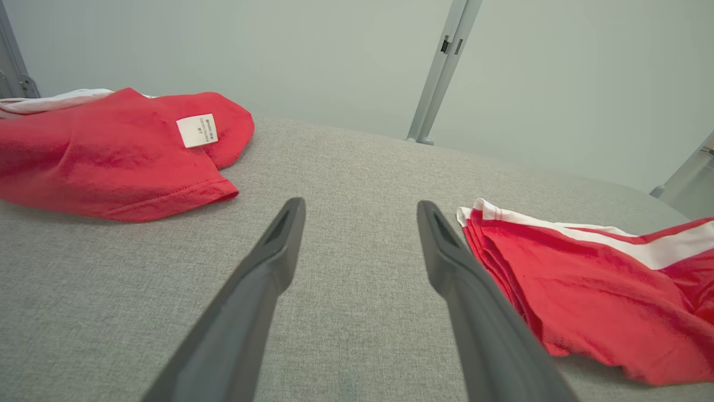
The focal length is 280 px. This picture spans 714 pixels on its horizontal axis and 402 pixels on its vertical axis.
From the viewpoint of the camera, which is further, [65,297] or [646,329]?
[646,329]

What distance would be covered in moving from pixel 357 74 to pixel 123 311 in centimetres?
62.0

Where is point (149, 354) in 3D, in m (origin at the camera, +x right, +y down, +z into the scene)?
(-0.111, 0.083, 0.145)

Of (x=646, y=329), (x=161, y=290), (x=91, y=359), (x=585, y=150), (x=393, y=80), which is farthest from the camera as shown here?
(x=585, y=150)

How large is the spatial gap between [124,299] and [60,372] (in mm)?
43

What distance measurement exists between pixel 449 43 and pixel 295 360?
690 millimetres

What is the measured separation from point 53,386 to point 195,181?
0.460ft

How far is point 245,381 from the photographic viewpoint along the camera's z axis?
0.198 feet

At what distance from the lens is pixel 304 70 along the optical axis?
62.9cm

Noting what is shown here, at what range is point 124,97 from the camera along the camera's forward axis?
0.727ft

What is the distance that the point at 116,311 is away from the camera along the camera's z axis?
0.511 feet

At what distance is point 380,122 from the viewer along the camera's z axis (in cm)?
71.9

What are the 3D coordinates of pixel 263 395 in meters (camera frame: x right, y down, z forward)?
(-0.049, 0.102, 0.145)

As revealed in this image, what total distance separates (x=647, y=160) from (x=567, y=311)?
41.01 inches

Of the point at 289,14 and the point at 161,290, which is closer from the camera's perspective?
the point at 161,290

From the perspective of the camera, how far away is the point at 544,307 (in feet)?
0.66

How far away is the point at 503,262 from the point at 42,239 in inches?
13.41

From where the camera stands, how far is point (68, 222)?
188 millimetres

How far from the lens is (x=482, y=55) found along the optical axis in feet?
2.12

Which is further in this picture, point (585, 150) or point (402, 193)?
point (585, 150)

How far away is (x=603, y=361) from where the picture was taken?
176mm

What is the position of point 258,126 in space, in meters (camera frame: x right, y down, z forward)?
(-0.129, -0.098, 0.361)

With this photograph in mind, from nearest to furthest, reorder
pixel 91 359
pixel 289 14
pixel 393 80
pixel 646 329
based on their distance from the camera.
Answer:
pixel 91 359 → pixel 646 329 → pixel 289 14 → pixel 393 80
